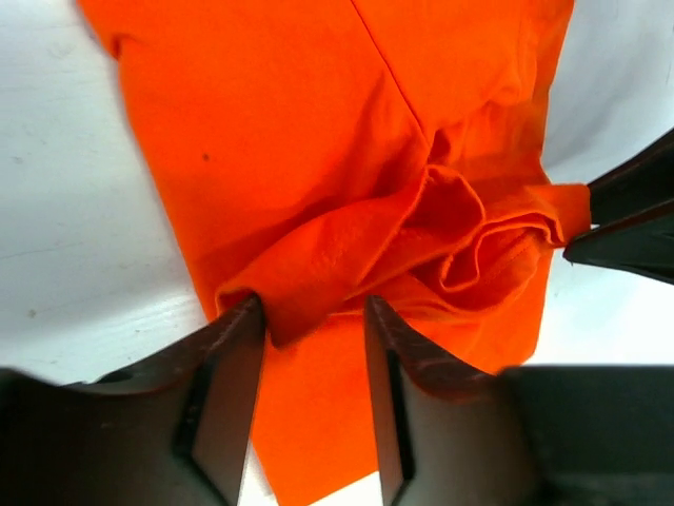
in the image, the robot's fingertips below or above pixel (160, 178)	below
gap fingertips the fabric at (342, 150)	6.4 cm
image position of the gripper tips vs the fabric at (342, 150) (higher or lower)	lower
